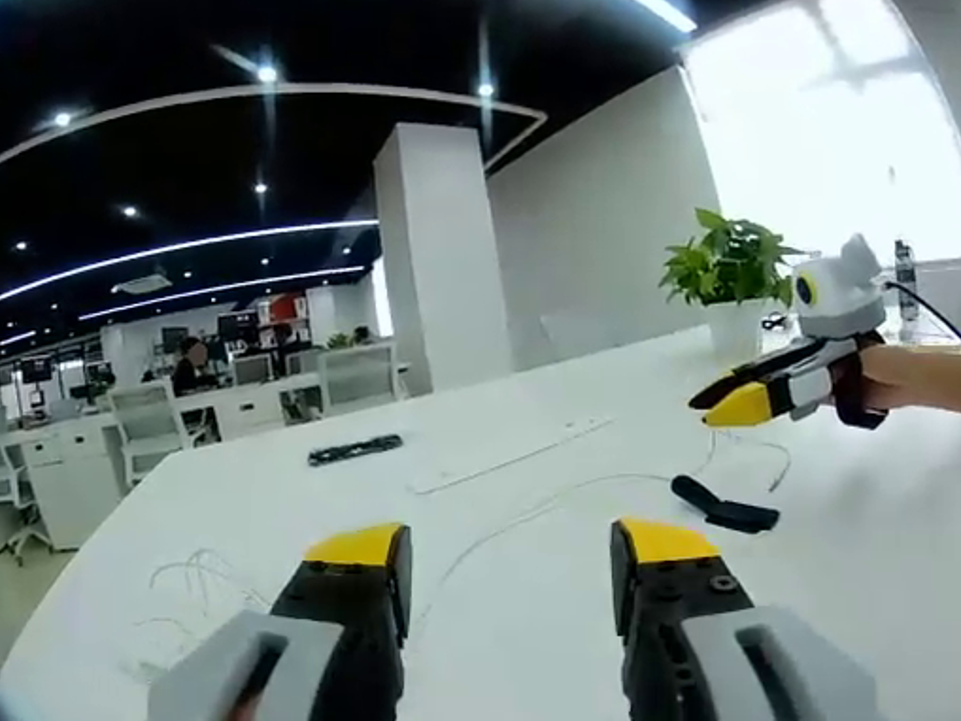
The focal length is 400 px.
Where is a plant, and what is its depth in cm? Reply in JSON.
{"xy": [729, 267], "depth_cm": 78.8}
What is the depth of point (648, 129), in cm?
235.8
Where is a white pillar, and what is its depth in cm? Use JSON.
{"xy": [435, 210], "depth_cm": 272.4}
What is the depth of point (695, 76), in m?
1.990
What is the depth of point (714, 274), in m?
0.814
